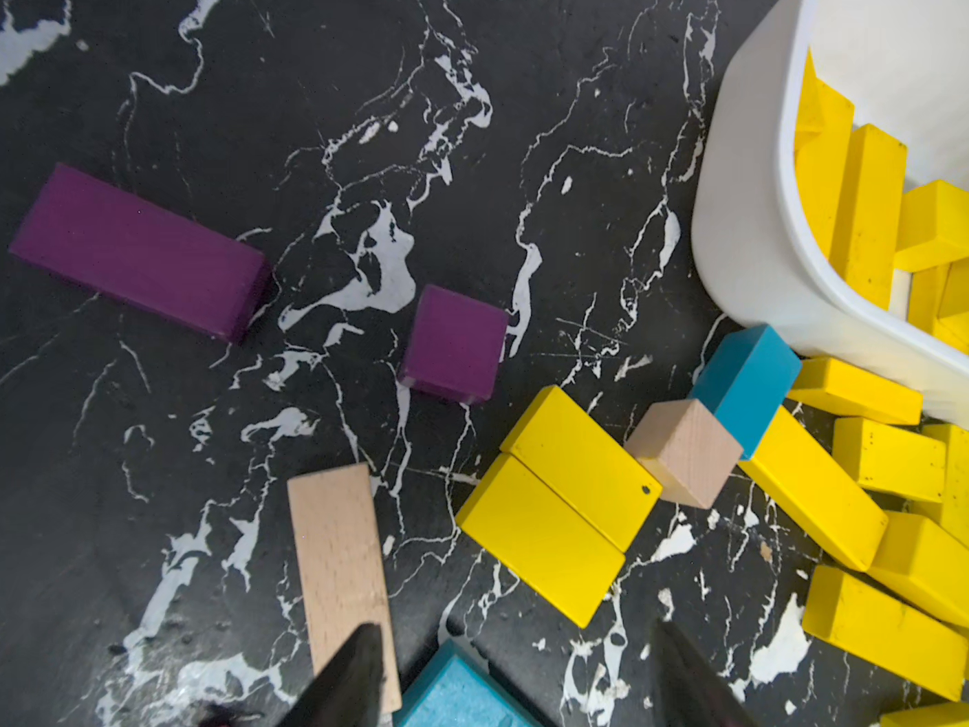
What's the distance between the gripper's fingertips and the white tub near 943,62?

About 310 mm straight-line.

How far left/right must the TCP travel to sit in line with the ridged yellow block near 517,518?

1 mm to the left, approximately.

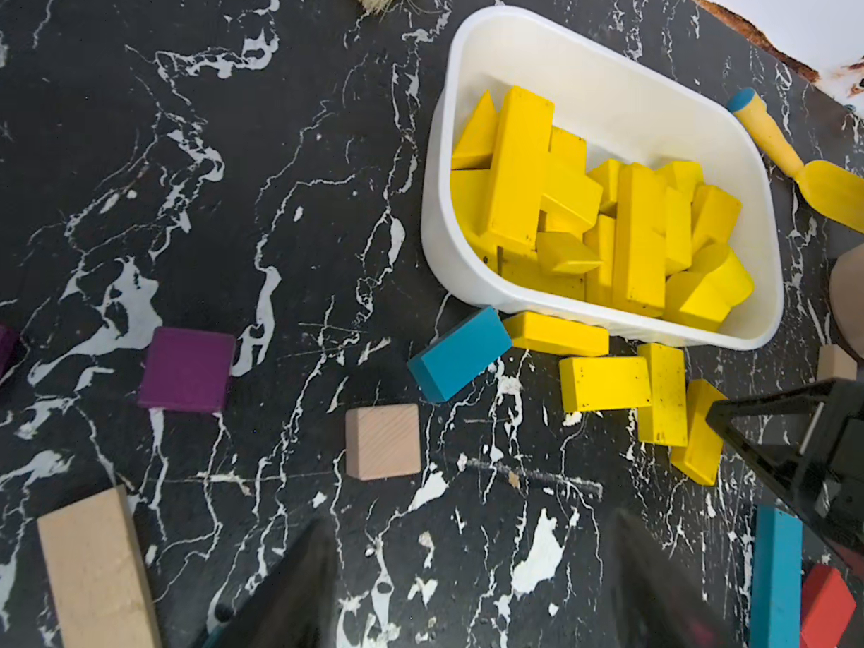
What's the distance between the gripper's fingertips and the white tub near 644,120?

About 312 mm straight-line.

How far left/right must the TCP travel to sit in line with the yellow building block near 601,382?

77 mm to the right, approximately.

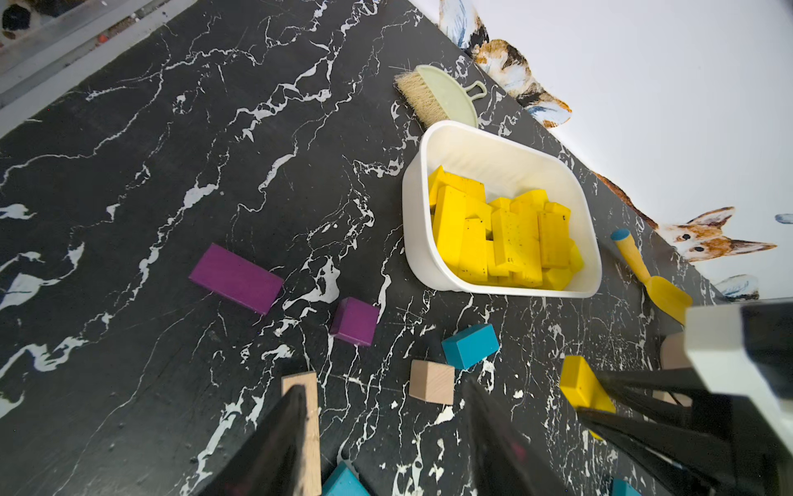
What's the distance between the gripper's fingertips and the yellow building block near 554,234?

About 295 mm straight-line.

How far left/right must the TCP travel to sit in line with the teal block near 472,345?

81 mm to the right, approximately.

